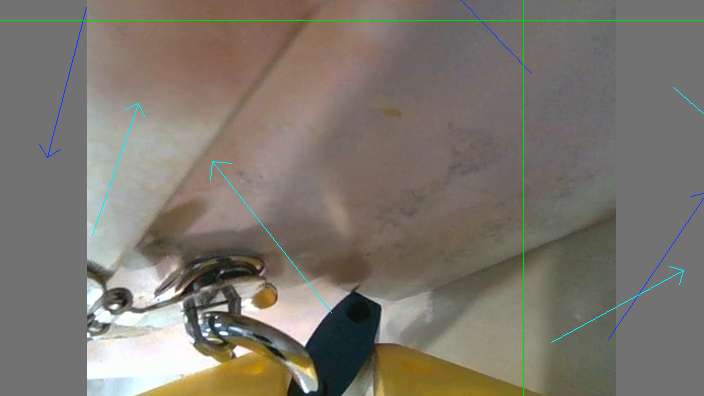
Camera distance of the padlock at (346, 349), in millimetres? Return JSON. {"estimate_mm": 86}
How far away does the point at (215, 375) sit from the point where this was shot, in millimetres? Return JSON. {"estimate_mm": 75}
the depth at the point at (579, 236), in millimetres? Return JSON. {"estimate_mm": 84}
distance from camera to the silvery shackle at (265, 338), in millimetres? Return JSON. {"estimate_mm": 71}
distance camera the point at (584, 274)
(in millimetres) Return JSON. {"estimate_mm": 82}
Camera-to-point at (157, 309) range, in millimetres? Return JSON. {"estimate_mm": 74}
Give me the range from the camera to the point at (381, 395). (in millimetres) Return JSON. {"estimate_mm": 78}
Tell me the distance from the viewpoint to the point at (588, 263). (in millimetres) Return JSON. {"estimate_mm": 82}
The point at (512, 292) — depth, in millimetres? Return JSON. {"estimate_mm": 92}
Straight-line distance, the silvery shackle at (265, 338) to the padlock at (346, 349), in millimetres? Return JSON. {"estimate_mm": 21}
